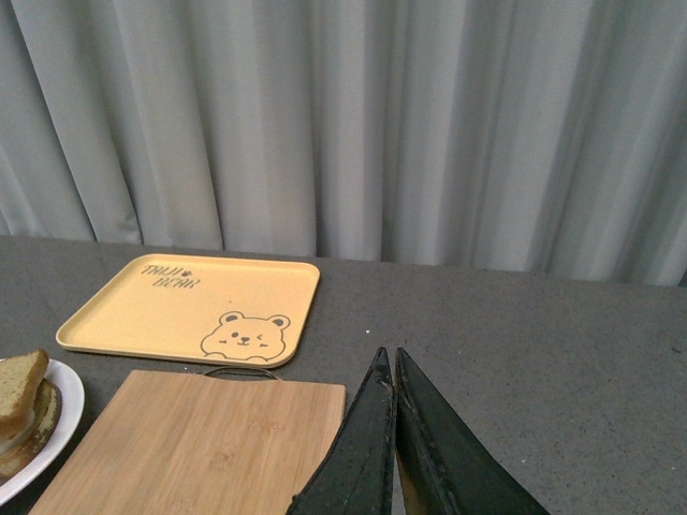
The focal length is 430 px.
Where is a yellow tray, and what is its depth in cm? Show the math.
Location: (185, 308)
Edges: (91, 298), (306, 317)
Apparent size = √((306 − 91)² + (317 − 298)²) = 216 px
Real size ≈ 30.9 cm
Distance from the camera = focal length × real size / apparent size = 430 × 30.9 / 216 = 61.5 cm
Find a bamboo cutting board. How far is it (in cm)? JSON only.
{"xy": [179, 442], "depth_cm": 38.8}
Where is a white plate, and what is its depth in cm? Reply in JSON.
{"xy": [58, 374], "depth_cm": 44.5}
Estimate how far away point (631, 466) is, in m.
0.384
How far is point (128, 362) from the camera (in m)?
0.505
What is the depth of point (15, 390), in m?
0.379
